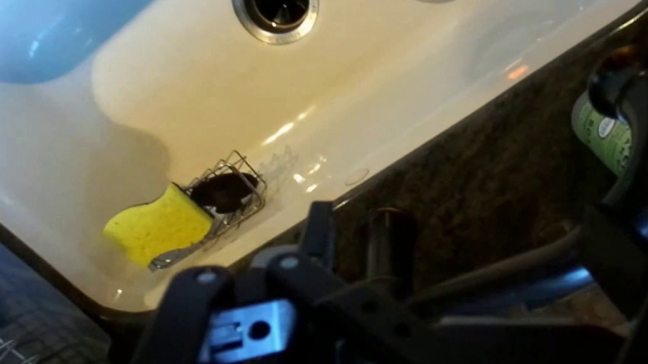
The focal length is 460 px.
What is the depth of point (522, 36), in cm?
56.3
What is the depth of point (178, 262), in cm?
59.7
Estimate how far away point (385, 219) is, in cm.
46.5
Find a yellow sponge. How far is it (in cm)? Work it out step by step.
Location: (158, 226)
Edge pixels: (145, 204), (171, 250)
Size in pixels = sqrt((171 - 145)^2 + (250 - 204)^2) = 53 px
Physical size: about 6.5 cm
Depth = focal length * physical size / size in pixels = 460 * 6.5 / 53 = 56.4 cm
